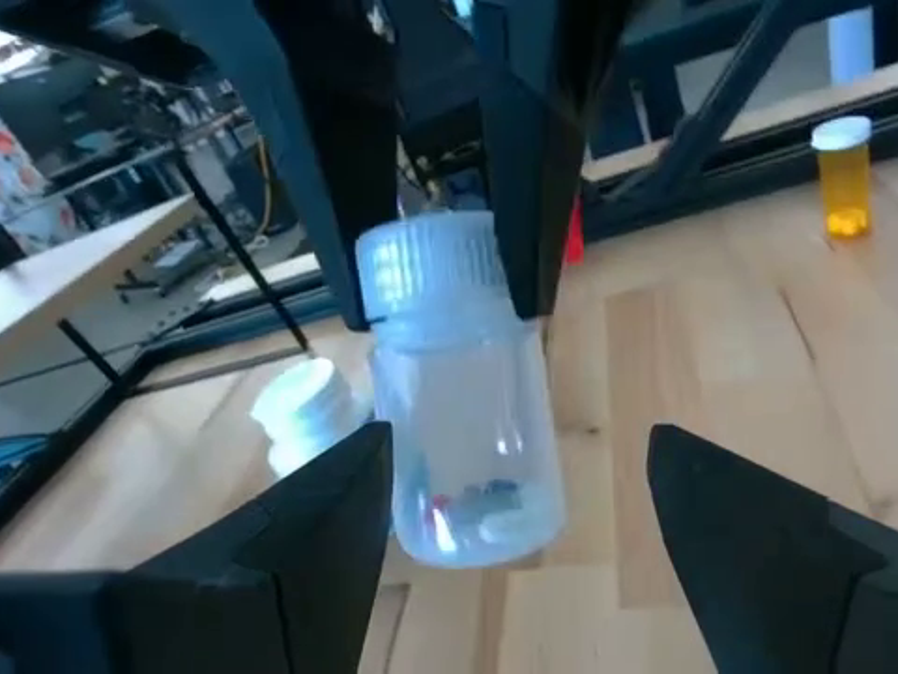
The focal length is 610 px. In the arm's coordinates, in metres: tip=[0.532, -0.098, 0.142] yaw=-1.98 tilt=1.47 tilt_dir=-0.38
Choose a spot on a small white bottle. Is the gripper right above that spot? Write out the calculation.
Small white bottle: at (457, 354)
Going straight down, the gripper lands at: (525, 448)
Offset right in the picture ≈ -0.006 m
Offset up in the picture ≈ 0.004 m
Picture right, in the arm's axes = (cos(yaw), sin(yaw)) = (cos(-1.98), sin(-1.98)) = (-0.398, -0.917)
Picture up, in the arm's axes = (-sin(yaw), cos(yaw)) = (0.917, -0.398)
Move = offset right × picture right + offset up × picture up = -0.006 × (-0.398, -0.917) + 0.004 × (0.917, -0.398) = (0.006, 0.004) m
New position = tip + move = (0.532, -0.098) + (0.006, 0.004) = (0.538, -0.094) m
Distance to move = √(0.006² + 0.004²) = 0.007 m
Lined up (within 0.02 m)? 0.007 < 0.02, so yes
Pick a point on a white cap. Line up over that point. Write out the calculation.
White cap: at (840, 133)
Going straight down, the gripper lands at: (525, 448)
Offset right in the picture ≈ 0.181 m
Offset up in the picture ≈ 0.239 m
Picture right, in the arm's axes = (cos(yaw), sin(yaw)) = (cos(-1.98), sin(-1.98)) = (-0.398, -0.917)
Picture up, in the arm's axes = (-sin(yaw), cos(yaw)) = (0.917, -0.398)
Move = offset right × picture right + offset up × picture up = 0.181 × (-0.398, -0.917) + 0.239 × (0.917, -0.398) = (0.147, -0.261) m
New position = tip + move = (0.532, -0.098) + (0.147, -0.261) = (0.679, -0.359) m
Distance to move = √(0.147² + (-0.261)²) = 0.300 m
Already lined up (within 0.02 m)? 0.300 ≥ 0.02, so no
